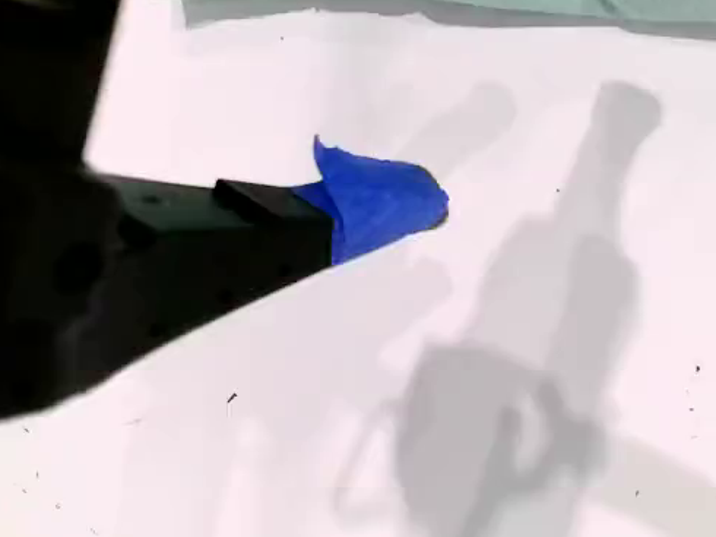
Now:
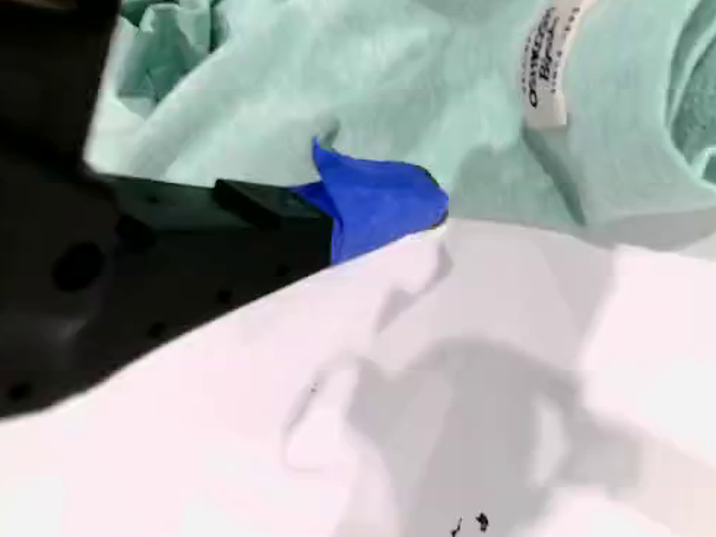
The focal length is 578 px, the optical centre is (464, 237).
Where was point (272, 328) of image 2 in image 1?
[476, 208]
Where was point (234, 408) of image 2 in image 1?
[426, 291]
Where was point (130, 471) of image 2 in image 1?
[289, 363]
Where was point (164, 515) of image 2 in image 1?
[333, 404]
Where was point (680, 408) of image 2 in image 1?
out of view
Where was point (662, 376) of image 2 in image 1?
out of view
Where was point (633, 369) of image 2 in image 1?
out of view
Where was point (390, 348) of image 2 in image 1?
[637, 215]
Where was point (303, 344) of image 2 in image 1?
[517, 220]
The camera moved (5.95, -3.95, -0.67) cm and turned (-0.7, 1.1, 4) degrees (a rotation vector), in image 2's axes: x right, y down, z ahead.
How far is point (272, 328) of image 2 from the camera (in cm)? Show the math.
In image 1: (476, 208)
Lens distortion: small
Corrected for the turn = (476, 208) rotated by (0.7, -1.1, -4) degrees = (463, 201)
Parallax in x = 463 - 272 = 191 px
Pixels from centre = 463 - 464 = -1 px
Depth = (focal length * move right - pixels from centre * move ahead) / parallax = (578 * 5.95 - (-1) * (-0.67)) / 191 = (3439.1 - 0.67) / 191 = 3438.43 / 191 = 18.0 cm
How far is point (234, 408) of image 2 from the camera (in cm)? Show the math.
In image 1: (426, 291)
Lens distortion: small
Corrected for the turn = (426, 291) rotated by (0.7, -1.1, -4) degrees = (419, 287)
Parallax in x = 419 - 234 = 185 px
Pixels from centre = 419 - 464 = -45 px
Depth = (focal length * move right - pixels from centre * move ahead) / parallax = (578 * 5.95 - (-45) * (-0.67)) / 185 = (3439.1 - 30.15) / 185 = 3408.95 / 185 = 18.4 cm
